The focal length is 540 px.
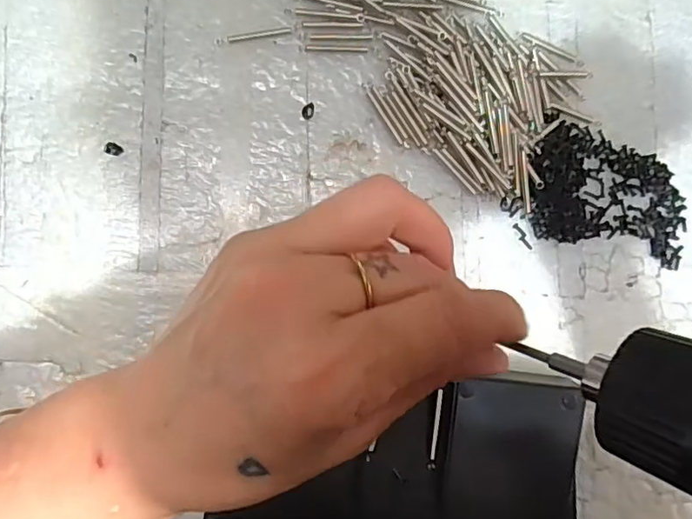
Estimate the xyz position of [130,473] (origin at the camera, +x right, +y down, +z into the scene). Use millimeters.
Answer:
(-60, 59, 150)

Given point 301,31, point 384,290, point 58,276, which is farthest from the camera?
point 301,31

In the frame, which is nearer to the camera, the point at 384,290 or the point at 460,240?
the point at 384,290

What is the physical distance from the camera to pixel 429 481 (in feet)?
0.800

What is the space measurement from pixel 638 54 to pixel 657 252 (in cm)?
10.5

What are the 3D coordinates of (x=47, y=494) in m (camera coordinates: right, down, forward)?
(-0.083, 0.065, 0.148)

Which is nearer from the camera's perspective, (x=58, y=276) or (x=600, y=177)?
(x=58, y=276)

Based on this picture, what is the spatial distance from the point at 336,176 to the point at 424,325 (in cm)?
14.5

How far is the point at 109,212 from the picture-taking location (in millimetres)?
242

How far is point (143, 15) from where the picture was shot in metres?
0.251

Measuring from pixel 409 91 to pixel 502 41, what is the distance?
0.059 meters

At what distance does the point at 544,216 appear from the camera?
0.279m

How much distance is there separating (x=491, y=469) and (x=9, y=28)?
0.299m

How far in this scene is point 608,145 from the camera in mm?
286

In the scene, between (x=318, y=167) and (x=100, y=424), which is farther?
(x=318, y=167)

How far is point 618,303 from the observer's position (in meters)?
0.284

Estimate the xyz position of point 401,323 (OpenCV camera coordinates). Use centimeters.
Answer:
(1.3, 1.5, 13.1)

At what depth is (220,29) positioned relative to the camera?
0.257 m

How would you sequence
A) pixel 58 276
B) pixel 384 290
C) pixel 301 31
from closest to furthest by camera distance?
pixel 384 290 < pixel 58 276 < pixel 301 31

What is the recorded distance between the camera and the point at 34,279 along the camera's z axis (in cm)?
23.6

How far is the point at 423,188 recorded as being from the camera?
0.272 metres

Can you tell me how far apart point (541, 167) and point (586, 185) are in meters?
0.027

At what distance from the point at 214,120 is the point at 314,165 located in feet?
0.172
